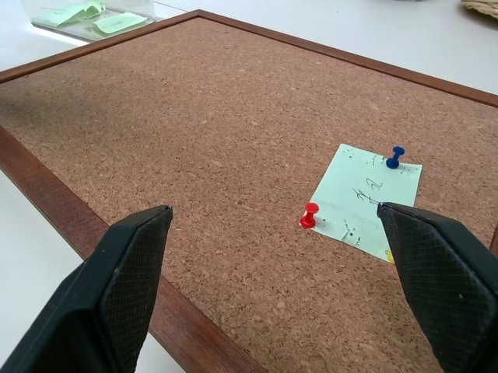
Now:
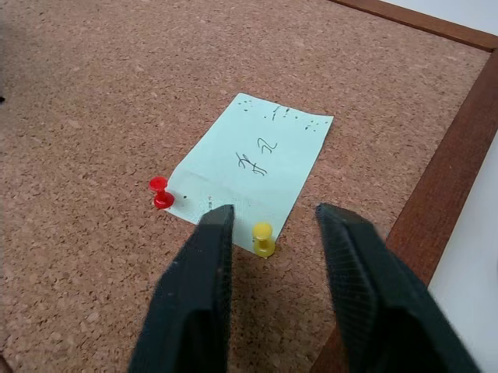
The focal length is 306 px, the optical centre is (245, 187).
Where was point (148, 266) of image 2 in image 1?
[310, 269]
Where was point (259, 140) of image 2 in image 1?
[367, 179]
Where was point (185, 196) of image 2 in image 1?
[324, 219]
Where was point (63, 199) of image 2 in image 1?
[228, 219]
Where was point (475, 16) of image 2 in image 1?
out of view
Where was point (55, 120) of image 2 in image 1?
[201, 160]
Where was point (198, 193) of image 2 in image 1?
[334, 217]
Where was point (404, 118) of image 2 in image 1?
[475, 166]
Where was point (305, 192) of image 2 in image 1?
hidden
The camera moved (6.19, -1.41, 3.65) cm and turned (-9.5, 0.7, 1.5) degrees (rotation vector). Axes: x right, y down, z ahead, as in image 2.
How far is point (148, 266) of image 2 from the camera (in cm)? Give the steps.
Match in image 1: (310, 269)
Lens distortion: small
Without the rotation = (310, 269) rotated by (9.5, -0.7, -1.5) degrees = (306, 215)
Disparity in x = 306 − 148 = 158 px
Pixels from centre = 306 − 245 = 61 px
Depth = (focal length × move right − pixels from centre × move ahead) / disparity = (306 × 6.19 − 61 × 3.65) / 158 = (1894.14 − 222.65) / 158 = 1671.49 / 158 = 10.6 cm
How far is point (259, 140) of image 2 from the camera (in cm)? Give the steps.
Match in image 1: (367, 179)
Lens distortion: small
Without the rotation = (367, 179) rotated by (9.5, -0.7, -1.5) degrees = (364, 124)
Disparity in x = 364 − 259 = 105 px
Pixels from centre = 364 − 245 = 119 px
Depth = (focal length × move right − pixels from centre × move ahead) / disparity = (306 × 6.19 − 119 × 3.65) / 105 = (1894.14 − 434.35) / 105 = 1459.79 / 105 = 13.9 cm
